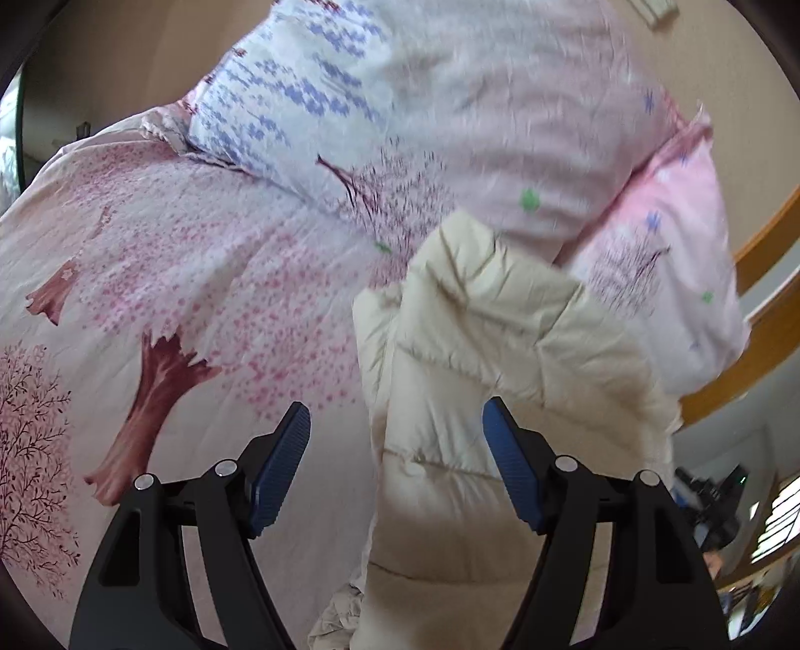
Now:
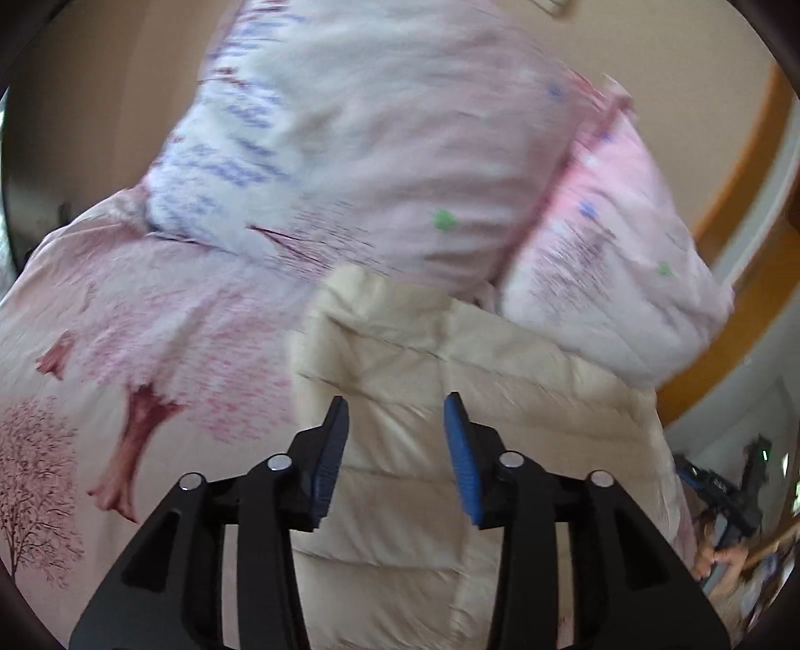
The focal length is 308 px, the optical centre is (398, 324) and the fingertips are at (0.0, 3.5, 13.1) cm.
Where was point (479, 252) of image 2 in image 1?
[551, 240]
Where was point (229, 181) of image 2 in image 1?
[300, 105]
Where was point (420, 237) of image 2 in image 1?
[502, 211]
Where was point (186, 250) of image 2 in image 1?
[230, 178]
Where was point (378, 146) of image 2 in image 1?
[480, 106]
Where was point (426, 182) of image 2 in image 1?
[521, 156]
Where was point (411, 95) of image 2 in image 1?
[521, 63]
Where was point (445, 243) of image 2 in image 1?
[524, 222]
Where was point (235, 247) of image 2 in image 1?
[293, 183]
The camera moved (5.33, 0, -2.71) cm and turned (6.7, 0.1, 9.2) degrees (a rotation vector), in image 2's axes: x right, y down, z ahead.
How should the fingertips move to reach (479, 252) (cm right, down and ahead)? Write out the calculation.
Same point in image 1: (551, 240)
Lens distortion: too large to triangulate
Depth by eye: about 30.8 cm
Right of the camera: about 8.5 cm
Down from the camera: about -7.5 cm
Offset = (right, down, depth) - fingertips = (8.5, -7.5, 30.8) - (0.0, 3.5, 13.1) = (8.5, -11.0, 17.7) cm
Would closing now pinch that exact spot? no
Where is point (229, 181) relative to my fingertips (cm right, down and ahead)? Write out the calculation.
Same point in image 1: (300, 105)
Lens distortion: too large to triangulate
Depth by eye: about 21.9 cm
Right of the camera: about -14.7 cm
Down from the camera: about -12.5 cm
Offset = (right, down, depth) - fingertips = (-14.7, -12.5, 21.9) - (0.0, 3.5, 13.1) = (-14.7, -16.0, 8.8) cm
Would closing now pinch that exact spot? no
